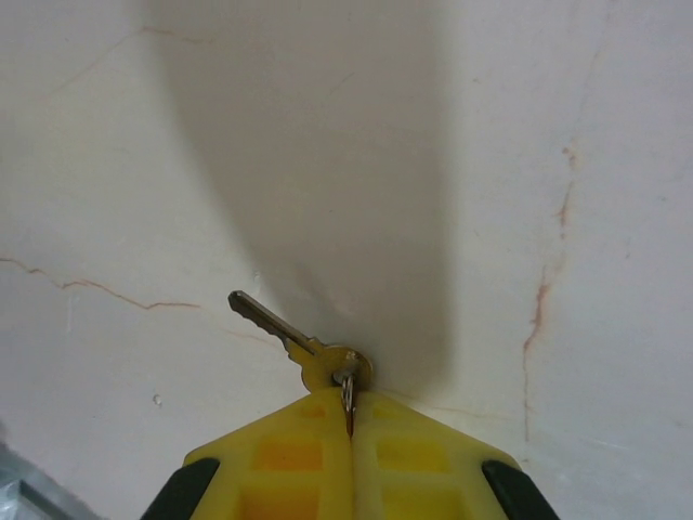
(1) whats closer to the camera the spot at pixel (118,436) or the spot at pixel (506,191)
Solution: the spot at pixel (506,191)
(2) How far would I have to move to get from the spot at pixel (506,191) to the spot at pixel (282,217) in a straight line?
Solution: 4.6 cm
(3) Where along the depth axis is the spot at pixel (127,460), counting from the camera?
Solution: 12.6 cm
